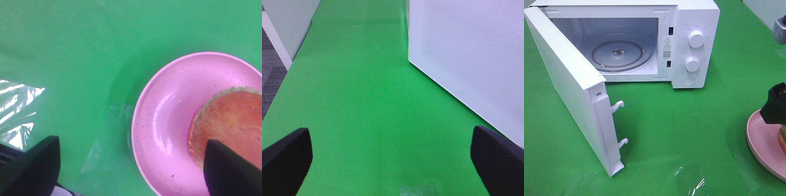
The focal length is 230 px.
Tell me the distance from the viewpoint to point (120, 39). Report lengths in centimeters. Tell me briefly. 32.4 cm, roughly.
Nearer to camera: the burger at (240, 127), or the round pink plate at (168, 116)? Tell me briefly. The burger is closer to the camera.
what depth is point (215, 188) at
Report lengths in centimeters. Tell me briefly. Roughly 11.2 cm.
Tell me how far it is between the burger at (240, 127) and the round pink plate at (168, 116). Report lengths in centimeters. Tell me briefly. I'd say 10.5 cm.
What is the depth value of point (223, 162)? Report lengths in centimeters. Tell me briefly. It's about 10.7 cm away.
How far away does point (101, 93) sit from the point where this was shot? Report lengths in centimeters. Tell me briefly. 31.5 cm, roughly.
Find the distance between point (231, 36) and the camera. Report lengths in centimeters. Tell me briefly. I'd estimate 34.4 cm.
